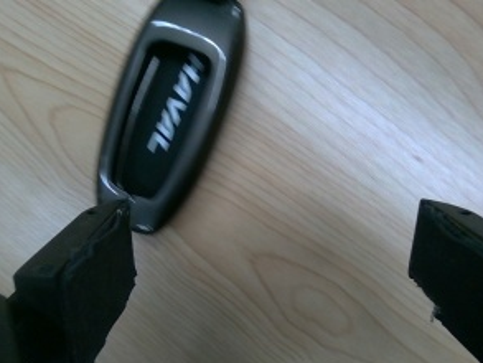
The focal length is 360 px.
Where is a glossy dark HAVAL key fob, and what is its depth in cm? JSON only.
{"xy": [180, 70], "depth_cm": 12.9}
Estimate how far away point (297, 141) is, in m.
0.136
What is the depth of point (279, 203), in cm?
13.7
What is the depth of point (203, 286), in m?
0.141
